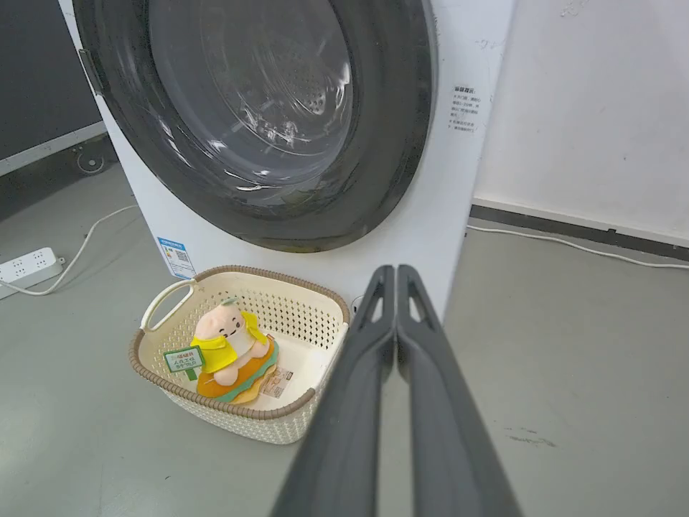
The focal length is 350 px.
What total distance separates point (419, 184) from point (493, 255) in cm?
55.8

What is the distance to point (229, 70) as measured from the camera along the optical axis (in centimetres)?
51.1

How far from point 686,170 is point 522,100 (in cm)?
42.6

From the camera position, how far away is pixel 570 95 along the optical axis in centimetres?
74.3

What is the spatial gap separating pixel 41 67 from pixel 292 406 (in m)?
1.225

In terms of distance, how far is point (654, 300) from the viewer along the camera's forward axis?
754 mm

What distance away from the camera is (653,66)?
648 millimetres

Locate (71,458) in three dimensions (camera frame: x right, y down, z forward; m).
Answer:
(-0.423, 0.311, 0.579)

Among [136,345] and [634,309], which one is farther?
[634,309]

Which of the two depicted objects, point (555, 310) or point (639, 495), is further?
point (555, 310)

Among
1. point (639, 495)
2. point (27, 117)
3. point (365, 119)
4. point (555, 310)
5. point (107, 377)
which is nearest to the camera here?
point (365, 119)

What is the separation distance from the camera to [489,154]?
0.901 metres

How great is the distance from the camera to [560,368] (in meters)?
0.642

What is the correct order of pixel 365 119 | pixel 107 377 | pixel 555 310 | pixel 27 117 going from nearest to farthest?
pixel 365 119 < pixel 107 377 < pixel 555 310 < pixel 27 117

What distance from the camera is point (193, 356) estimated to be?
0.550m

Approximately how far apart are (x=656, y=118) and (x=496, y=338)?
0.618 metres

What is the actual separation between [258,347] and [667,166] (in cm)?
99.3

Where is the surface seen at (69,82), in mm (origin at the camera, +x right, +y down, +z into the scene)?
(-834, -534, 1128)

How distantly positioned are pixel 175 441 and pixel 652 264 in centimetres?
114.8

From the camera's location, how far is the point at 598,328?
0.706 meters

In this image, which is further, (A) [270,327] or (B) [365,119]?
(A) [270,327]

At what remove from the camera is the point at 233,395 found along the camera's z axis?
1.932 ft

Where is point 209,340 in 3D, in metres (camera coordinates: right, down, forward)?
(-0.203, 0.124, 0.563)
